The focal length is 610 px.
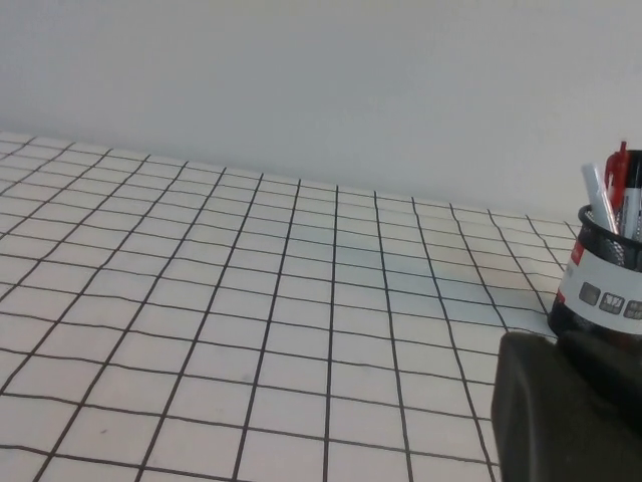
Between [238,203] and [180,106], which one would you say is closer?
[238,203]

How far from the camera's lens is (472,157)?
764 millimetres

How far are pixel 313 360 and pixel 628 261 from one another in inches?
9.74

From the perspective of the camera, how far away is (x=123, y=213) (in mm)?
634

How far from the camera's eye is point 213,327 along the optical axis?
46.3cm

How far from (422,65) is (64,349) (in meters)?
0.511

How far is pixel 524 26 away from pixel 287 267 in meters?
0.394

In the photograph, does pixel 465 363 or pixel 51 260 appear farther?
pixel 51 260

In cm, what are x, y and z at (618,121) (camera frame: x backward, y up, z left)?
(-72.6, 15.2, -36.0)

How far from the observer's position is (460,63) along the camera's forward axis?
715 mm

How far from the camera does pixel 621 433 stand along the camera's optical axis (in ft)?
0.249

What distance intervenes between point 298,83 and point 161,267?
12.71 inches

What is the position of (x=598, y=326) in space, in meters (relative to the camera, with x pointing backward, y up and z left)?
(-0.484, -0.061, -0.224)

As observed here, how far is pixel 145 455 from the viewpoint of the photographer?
13.50 inches

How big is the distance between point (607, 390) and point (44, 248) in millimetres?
533

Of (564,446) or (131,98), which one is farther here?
(131,98)

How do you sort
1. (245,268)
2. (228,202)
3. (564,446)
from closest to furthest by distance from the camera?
(564,446)
(245,268)
(228,202)

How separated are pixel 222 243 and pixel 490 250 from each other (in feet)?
0.950

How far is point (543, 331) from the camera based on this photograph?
0.518 meters

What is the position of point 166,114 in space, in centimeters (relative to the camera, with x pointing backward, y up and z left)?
(-78.1, 17.2, 19.0)

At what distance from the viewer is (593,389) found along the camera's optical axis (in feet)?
0.300

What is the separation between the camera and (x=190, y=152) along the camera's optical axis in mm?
800

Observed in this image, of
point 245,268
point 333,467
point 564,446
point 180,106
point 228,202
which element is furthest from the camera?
point 180,106
